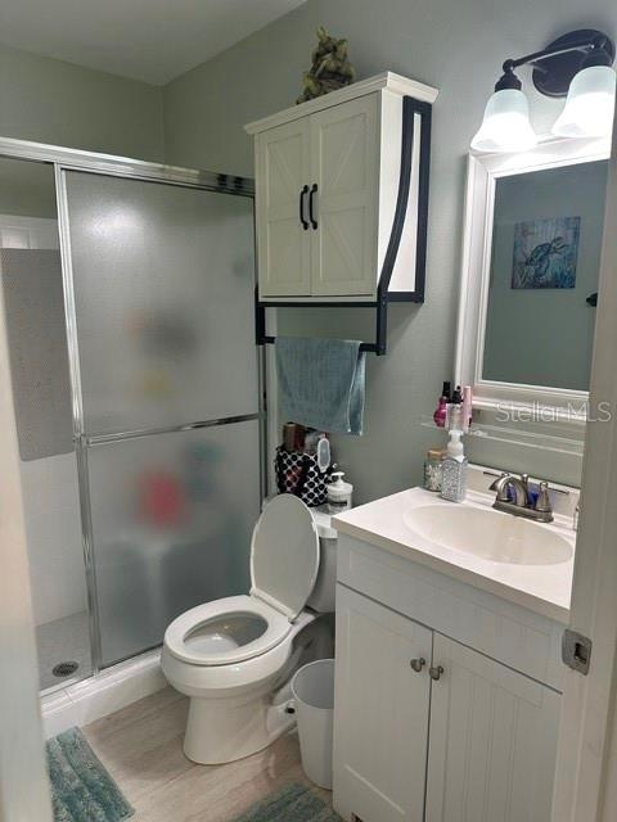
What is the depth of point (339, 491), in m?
2.070
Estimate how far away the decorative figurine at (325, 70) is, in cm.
185.0
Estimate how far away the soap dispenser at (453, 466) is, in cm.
171.1
